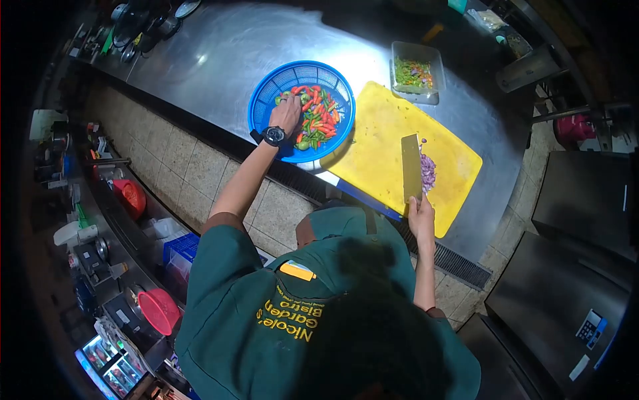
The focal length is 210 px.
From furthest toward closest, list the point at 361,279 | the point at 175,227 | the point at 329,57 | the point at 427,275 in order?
the point at 175,227 > the point at 329,57 > the point at 427,275 > the point at 361,279

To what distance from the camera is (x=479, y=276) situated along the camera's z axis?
1.385m

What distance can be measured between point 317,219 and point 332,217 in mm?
43

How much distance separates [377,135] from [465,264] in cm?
148.9

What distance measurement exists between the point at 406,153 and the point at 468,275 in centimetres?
153.8

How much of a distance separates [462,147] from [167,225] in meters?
1.939

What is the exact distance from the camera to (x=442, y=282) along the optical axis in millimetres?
1423

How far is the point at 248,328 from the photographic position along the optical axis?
16.9cm

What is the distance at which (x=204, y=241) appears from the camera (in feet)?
0.811

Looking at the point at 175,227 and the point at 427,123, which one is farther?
the point at 175,227

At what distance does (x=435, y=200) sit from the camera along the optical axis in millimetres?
550

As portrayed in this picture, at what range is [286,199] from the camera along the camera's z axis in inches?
55.42

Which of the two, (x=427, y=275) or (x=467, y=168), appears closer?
(x=427, y=275)

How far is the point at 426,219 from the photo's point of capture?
0.447 m

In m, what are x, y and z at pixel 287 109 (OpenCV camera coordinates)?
(-0.111, -0.226, 0.470)

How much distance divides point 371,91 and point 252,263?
0.530 metres

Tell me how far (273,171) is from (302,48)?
95.9 centimetres

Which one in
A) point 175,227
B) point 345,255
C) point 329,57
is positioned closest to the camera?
point 345,255

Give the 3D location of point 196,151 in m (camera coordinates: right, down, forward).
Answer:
(-1.147, -0.409, 1.431)

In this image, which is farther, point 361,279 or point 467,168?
point 467,168

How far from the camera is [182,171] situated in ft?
4.731

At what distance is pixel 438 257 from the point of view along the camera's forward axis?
1375mm

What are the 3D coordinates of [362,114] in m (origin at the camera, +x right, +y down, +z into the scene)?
(0.089, -0.243, 0.542)
